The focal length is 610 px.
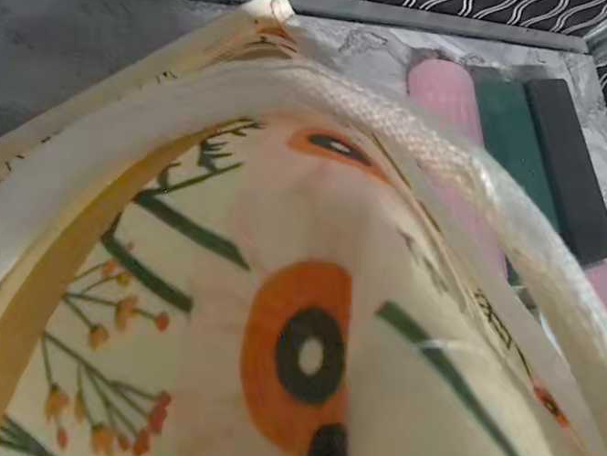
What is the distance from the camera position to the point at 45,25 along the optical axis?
45.2cm

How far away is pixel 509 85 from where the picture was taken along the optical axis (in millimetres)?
639

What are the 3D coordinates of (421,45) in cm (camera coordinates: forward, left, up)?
(62.1, -12.5, 18.3)

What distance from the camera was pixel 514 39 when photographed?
73.6 centimetres

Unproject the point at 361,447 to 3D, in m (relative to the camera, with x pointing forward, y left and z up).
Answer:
(0.086, -0.008, -0.026)

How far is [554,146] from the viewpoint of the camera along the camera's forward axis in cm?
65.7

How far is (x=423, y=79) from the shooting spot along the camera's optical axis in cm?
59.0

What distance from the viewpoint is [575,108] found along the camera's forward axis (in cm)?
73.3

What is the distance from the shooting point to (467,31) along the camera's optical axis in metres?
0.70

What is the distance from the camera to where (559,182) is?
64.8 cm

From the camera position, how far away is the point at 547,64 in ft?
2.38
